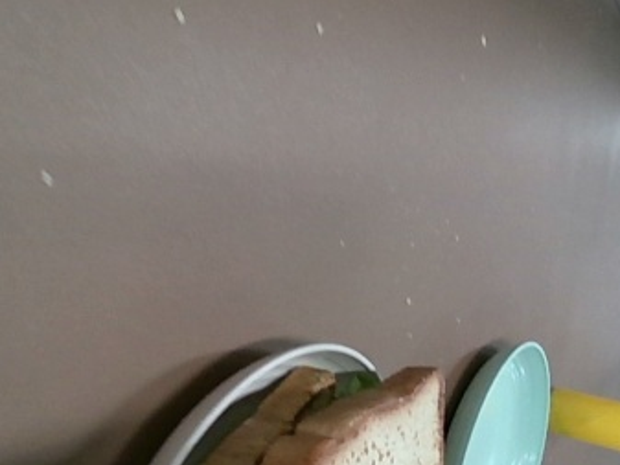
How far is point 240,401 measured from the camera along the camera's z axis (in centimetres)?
28.3

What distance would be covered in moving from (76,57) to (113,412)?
11.8 cm

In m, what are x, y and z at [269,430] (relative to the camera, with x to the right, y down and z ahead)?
(-0.016, 0.079, 0.278)

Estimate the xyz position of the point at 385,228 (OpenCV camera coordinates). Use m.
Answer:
(0.041, -0.001, 0.388)

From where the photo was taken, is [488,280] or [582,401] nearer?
[488,280]

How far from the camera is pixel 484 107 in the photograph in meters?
0.476

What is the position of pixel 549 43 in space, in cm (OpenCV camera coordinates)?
(18.6, -14.6, 55.8)

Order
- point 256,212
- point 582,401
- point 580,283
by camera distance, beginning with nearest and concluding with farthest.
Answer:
point 256,212 < point 582,401 < point 580,283

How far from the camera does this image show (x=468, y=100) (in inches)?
17.81

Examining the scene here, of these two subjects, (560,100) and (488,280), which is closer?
(488,280)

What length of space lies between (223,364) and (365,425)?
6.8cm

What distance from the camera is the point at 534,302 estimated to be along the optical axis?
0.630 meters

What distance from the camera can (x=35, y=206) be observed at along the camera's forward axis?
0.709 ft

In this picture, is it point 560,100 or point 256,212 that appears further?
point 560,100

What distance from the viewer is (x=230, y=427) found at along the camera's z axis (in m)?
0.278

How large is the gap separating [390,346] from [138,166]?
0.708 ft

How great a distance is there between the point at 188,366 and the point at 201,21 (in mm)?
128

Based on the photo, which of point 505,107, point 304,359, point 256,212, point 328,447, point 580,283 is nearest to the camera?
point 328,447

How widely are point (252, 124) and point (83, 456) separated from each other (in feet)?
0.461

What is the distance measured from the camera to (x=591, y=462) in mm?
976

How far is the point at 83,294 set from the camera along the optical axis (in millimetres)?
233

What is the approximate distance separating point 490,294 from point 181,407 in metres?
0.320

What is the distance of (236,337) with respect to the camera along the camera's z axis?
29.8cm
